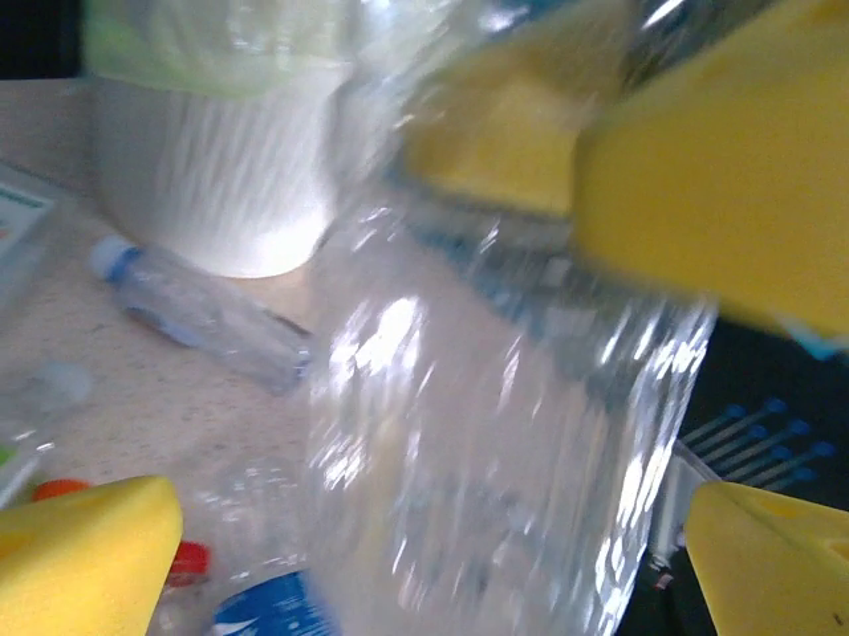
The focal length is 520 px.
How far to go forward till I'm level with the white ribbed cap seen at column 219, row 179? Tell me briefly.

Looks like 0.325 m.

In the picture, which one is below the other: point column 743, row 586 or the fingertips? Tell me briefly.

In the picture, point column 743, row 586 is below the fingertips.

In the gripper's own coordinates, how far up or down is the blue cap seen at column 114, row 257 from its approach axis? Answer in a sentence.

The gripper should go 0.071 m down.

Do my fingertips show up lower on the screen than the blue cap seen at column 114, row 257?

Yes.

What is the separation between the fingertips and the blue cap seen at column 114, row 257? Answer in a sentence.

The blue cap seen at column 114, row 257 is 0.412 m away.

